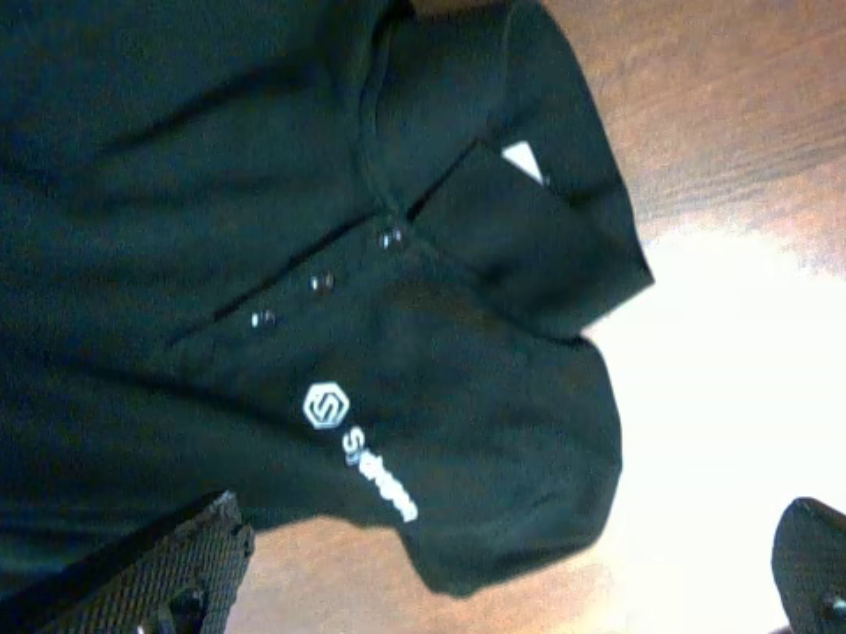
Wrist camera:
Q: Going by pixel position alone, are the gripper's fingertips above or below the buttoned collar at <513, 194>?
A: In the shot, the gripper's fingertips are below the buttoned collar at <513, 194>.
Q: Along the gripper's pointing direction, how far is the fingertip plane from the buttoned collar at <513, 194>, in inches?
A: Around 9 inches to go.
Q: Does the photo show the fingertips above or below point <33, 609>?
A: The fingertips appear above point <33, 609> in the photo.
